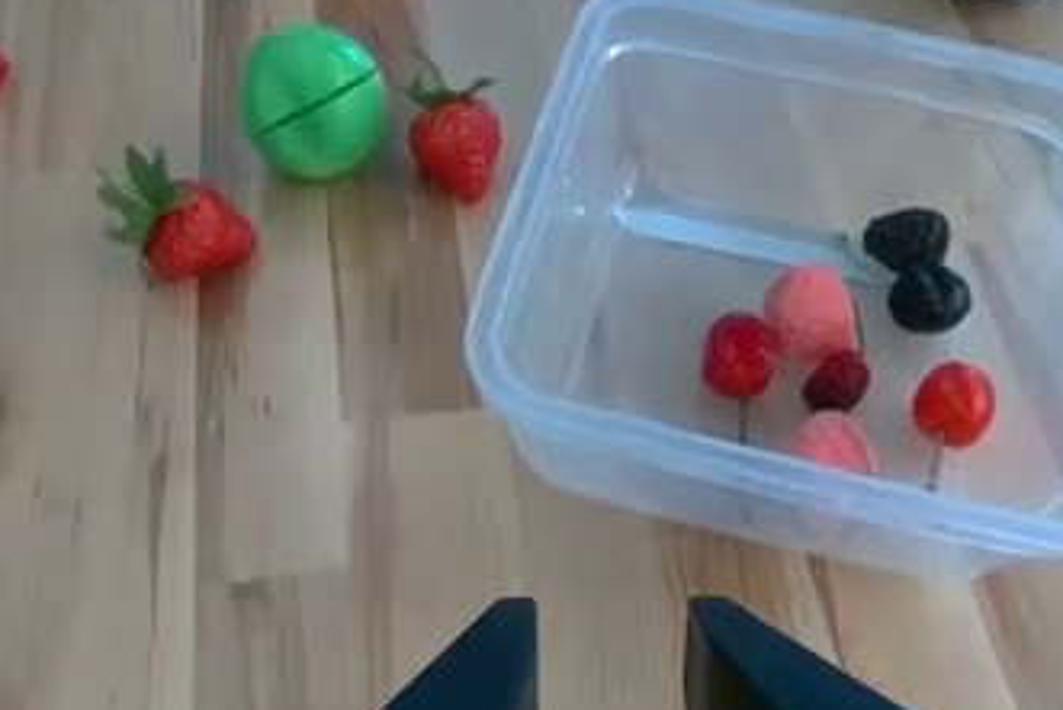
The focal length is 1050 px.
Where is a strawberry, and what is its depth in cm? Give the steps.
Location: (197, 236)
Edge pixels: (125, 178), (218, 272)
Size in pixels = sqrt((218 - 125)**2 + (272 - 178)**2) = 132 px
True size ~ 4.0 cm
Depth = focal length * true size / size in pixels = 1050 * 4.0 / 132 = 31.8 cm
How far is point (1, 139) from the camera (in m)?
0.370
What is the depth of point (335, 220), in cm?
35.8
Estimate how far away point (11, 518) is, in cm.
29.8
